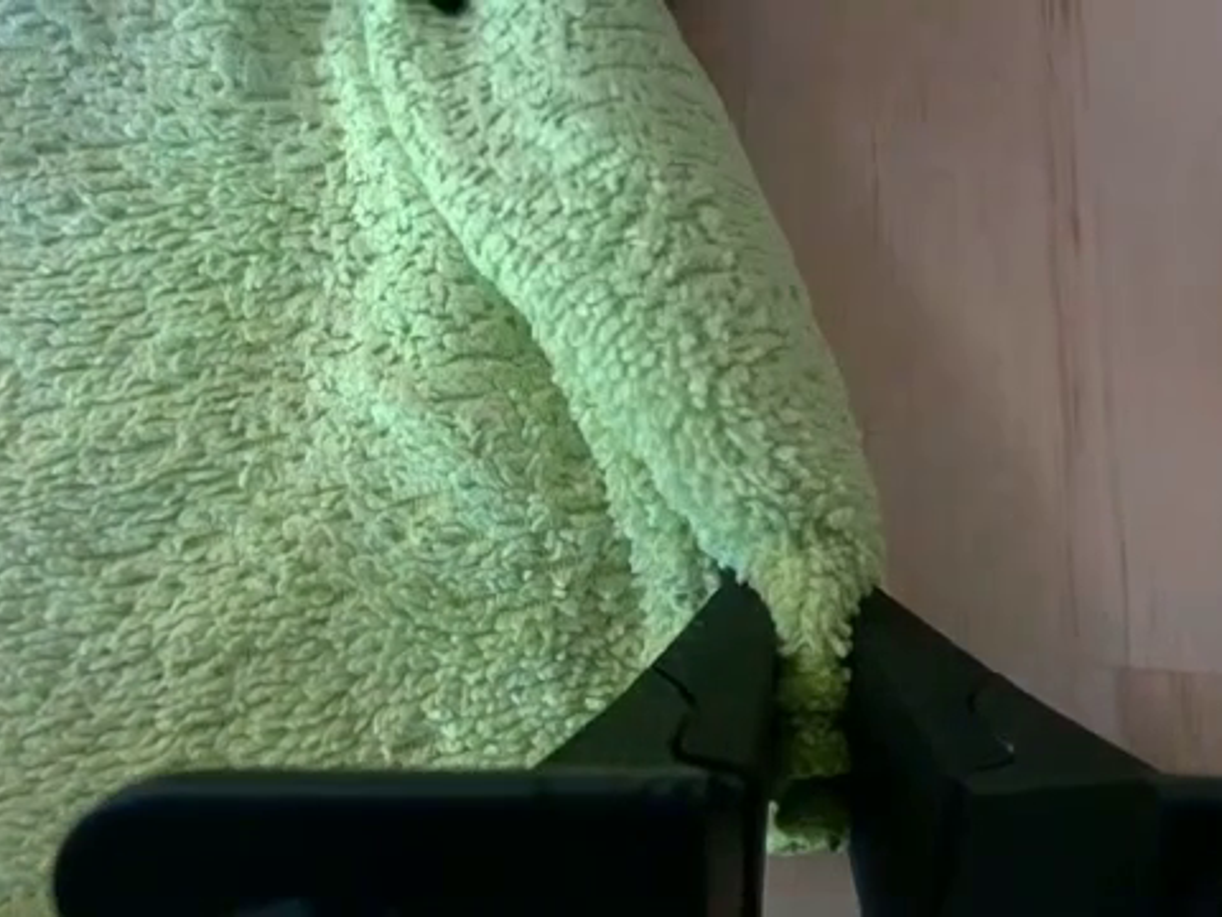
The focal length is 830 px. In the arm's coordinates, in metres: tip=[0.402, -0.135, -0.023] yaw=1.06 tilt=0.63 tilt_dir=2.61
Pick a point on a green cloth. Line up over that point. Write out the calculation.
Green cloth: pixel (380, 398)
Where the gripper would land: (811, 609)
Error right in the image ≈ -0.058 m
Error up in the image ≈ 0.028 m
Image right, in the arm's axes = (cos(yaw), sin(yaw)) = (cos(1.06), sin(1.06)) = (0.489, 0.872)
Image up, in the arm's axes = (-sin(yaw), cos(yaw)) = (-0.872, 0.489)
Move = error right · image right + error up · image up = -0.058 · (0.489, 0.872) + 0.028 · (-0.872, 0.489) = (-0.053, -0.037) m
New position = tip + move = (0.402, -0.135) + (-0.053, -0.037) = (0.349, -0.172) m
Length of the move = √((-0.053)² + (-0.037)²) = 0.065 m
Lined up before the move (within 0.02 m)? 0.065 ≥ 0.02, so no
